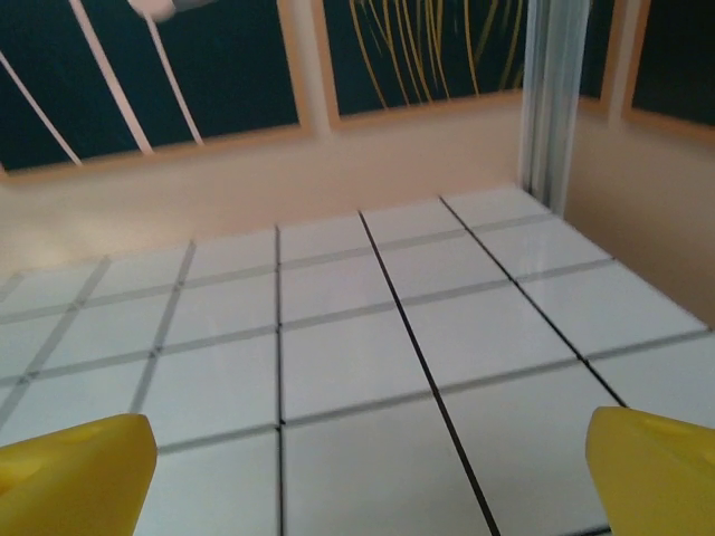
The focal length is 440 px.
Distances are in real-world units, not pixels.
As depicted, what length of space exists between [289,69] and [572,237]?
0.325 meters

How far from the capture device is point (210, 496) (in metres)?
0.238

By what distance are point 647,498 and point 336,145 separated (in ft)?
1.505

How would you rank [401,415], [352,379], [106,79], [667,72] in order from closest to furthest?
[401,415]
[352,379]
[667,72]
[106,79]

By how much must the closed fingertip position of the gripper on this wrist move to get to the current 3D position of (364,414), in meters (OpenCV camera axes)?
(0.003, 0.053, 0.179)

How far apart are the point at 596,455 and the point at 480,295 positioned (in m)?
0.278

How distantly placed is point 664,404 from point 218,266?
391 mm

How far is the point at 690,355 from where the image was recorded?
279 mm

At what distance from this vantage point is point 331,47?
441mm

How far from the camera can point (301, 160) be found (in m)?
0.492

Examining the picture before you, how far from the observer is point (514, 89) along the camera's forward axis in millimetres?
490

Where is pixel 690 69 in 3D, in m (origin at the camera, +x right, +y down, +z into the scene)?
(0.252, -0.153, 0.330)

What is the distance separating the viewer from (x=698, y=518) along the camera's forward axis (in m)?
0.064

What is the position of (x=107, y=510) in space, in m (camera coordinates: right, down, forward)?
(-0.045, 0.043, 0.079)

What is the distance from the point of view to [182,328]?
14.70 inches

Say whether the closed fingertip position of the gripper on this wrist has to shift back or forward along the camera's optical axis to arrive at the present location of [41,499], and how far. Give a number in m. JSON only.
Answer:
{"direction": "back", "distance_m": 0.029}

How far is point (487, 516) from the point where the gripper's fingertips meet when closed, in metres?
0.156

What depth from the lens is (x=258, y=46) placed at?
431mm

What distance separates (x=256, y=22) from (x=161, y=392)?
1.133ft

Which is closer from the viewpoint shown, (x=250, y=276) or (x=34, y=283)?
(x=250, y=276)

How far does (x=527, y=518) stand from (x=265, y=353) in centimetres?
20.4

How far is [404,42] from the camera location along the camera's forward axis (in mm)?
449

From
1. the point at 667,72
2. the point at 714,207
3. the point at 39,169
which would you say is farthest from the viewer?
the point at 39,169

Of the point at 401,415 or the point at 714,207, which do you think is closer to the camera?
the point at 401,415

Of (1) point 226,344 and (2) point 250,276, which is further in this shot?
(2) point 250,276

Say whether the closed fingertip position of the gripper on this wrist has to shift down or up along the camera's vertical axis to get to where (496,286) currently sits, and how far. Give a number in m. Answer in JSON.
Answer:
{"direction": "up", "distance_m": 0.023}

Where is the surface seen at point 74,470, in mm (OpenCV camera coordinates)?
(-46, 32, 70)
